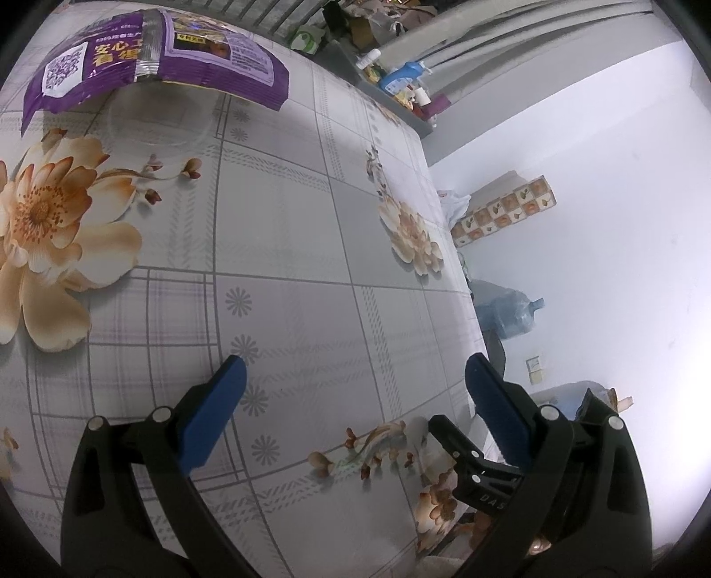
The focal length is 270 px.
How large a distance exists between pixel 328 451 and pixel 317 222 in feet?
0.487

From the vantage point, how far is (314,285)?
0.546 feet

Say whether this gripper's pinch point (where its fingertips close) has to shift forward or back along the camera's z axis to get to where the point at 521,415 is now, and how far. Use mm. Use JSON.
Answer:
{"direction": "back", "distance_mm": 66}

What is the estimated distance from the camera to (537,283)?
1399 millimetres

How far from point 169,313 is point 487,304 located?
5.317ft

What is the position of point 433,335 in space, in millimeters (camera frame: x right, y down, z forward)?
(71, 49, 246)

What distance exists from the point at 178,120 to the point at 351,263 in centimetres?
16.5

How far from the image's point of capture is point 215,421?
0.075 m

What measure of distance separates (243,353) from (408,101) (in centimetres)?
115.3

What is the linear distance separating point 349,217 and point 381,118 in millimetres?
252

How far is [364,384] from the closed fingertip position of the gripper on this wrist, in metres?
0.045

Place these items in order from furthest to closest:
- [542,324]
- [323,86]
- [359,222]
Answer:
1. [542,324]
2. [323,86]
3. [359,222]

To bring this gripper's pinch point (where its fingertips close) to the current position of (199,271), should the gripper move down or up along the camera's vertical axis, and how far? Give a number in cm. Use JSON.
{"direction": "up", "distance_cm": 4.0}

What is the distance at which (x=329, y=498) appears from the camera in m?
0.111

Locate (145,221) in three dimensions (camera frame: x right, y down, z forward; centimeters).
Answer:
(-10.4, -3.1, 10.2)

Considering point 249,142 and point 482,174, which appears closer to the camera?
point 249,142

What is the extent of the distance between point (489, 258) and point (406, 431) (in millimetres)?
1677

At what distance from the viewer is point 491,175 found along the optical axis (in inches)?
57.60

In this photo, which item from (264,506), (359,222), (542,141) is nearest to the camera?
(264,506)

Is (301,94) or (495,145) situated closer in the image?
(301,94)

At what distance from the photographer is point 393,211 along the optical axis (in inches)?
11.02

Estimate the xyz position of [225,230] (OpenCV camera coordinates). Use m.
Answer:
(-0.072, -0.029, 0.135)

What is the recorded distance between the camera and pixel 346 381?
0.155m

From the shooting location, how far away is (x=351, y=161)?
0.261 metres

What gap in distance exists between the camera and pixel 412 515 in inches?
5.44

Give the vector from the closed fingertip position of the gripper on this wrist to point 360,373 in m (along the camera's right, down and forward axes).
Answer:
(0.002, 0.022, 0.035)

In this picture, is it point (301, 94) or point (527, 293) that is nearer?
point (301, 94)
